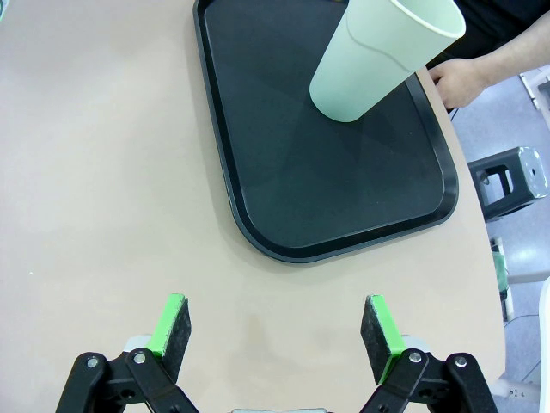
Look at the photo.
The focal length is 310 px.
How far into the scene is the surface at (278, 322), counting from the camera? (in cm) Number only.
26.1
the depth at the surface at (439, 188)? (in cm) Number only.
33.1
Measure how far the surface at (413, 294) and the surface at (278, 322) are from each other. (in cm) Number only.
14.8
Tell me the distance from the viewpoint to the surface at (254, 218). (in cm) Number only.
27.3
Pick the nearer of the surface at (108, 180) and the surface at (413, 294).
surface at (108, 180)
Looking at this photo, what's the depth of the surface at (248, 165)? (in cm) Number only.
28.2
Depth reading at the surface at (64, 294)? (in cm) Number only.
22.1
